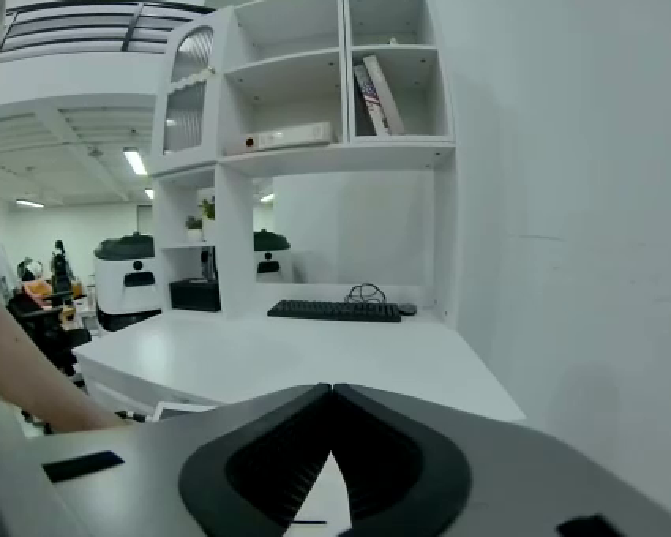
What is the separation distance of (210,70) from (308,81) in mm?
328

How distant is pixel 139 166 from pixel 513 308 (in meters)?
3.728

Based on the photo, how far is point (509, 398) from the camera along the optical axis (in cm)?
31.6

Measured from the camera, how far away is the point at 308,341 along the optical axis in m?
0.574

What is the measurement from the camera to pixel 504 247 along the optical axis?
70.9cm

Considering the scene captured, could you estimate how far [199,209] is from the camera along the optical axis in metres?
0.853

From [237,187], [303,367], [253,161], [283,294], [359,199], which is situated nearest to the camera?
[303,367]

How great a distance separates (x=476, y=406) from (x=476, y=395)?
30 mm

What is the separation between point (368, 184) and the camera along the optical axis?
112.4 cm

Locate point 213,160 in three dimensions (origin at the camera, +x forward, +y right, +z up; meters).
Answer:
(0.633, -0.365, 0.323)

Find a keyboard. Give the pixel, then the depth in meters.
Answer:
[335,311], 0.740 meters

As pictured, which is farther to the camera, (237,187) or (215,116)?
(237,187)

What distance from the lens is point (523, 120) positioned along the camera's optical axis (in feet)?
1.834

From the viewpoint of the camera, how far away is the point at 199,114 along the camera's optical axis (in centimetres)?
62.3

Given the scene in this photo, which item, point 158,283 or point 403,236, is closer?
point 158,283

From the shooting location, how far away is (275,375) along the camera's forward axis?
428 mm

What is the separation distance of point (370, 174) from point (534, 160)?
713 millimetres

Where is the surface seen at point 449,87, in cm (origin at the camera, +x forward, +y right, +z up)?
(51.4, 30.7, 49.0)
